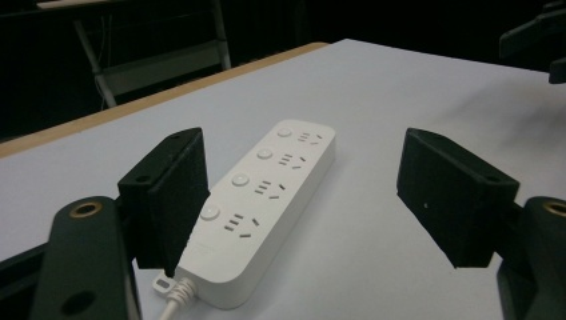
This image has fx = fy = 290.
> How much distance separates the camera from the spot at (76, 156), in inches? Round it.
14 inches
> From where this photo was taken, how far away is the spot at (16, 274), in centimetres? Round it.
6 centimetres
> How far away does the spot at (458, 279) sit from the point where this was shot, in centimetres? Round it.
20 centimetres
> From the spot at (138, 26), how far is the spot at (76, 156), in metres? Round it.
1.70 metres
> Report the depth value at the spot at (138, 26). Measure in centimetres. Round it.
173 centimetres
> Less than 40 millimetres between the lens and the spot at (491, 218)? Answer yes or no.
no
